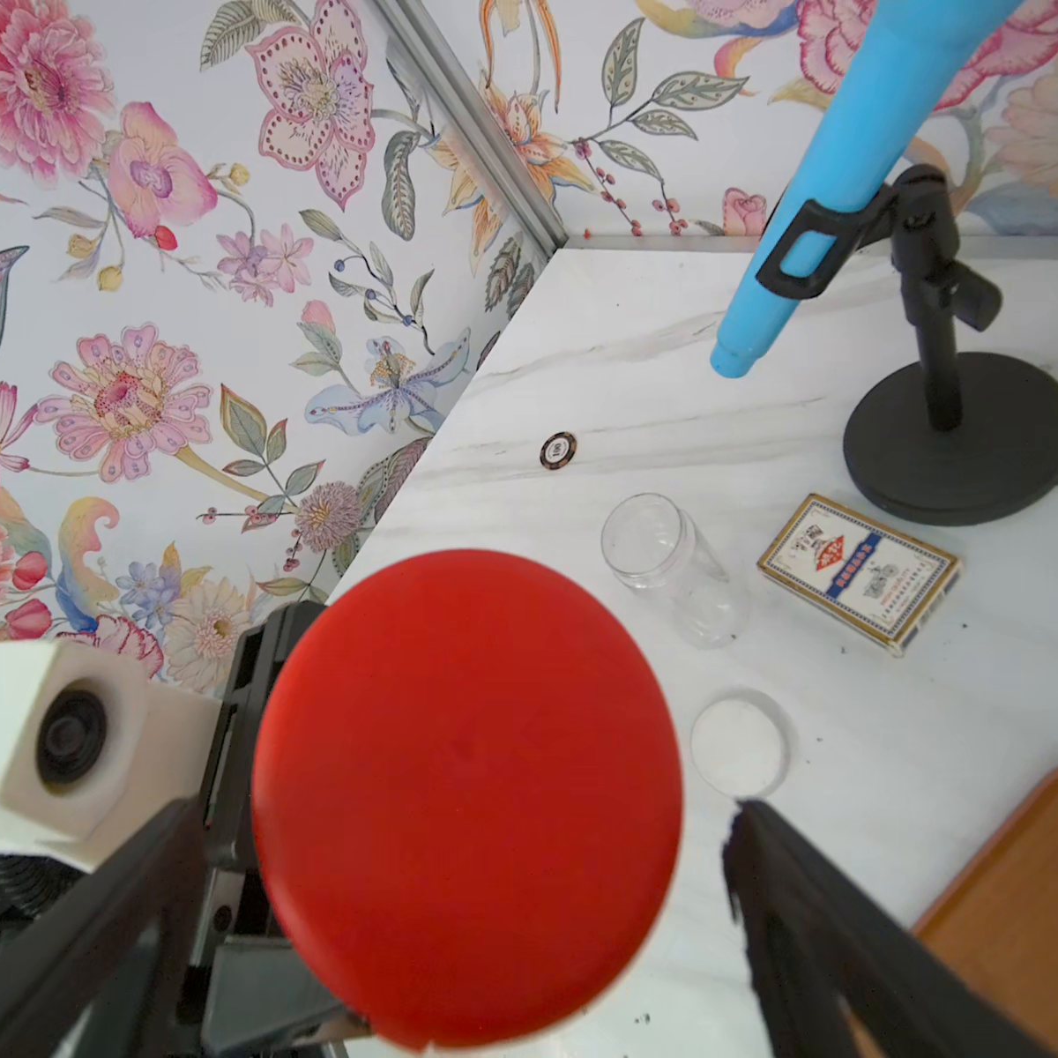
Q: Does nudging the blue toy microphone on its right side, as the camera sees it, move it closer or farther, relative to the red lid?
A: closer
Q: If the arm swaps the places of the poker chip at pixel (557, 451) and the blue toy microphone, which way does the poker chip at pixel (557, 451) travel in the image, right or left?
A: right
Q: Sorting detections by x ascending, would the black stand at pixel (958, 438) come after or before an object sitting exactly at the image centre?
A: after
